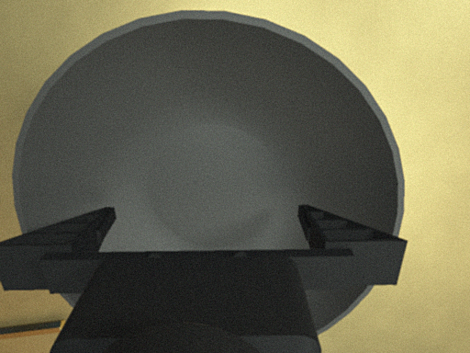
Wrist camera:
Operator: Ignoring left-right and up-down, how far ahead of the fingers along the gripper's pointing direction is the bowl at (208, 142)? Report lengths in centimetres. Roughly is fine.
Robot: 2
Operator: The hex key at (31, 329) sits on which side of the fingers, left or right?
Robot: left
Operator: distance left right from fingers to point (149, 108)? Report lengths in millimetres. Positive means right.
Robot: -29
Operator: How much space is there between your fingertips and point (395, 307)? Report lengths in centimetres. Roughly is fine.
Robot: 16
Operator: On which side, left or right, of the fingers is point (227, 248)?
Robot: right
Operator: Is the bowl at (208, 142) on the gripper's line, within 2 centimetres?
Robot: no
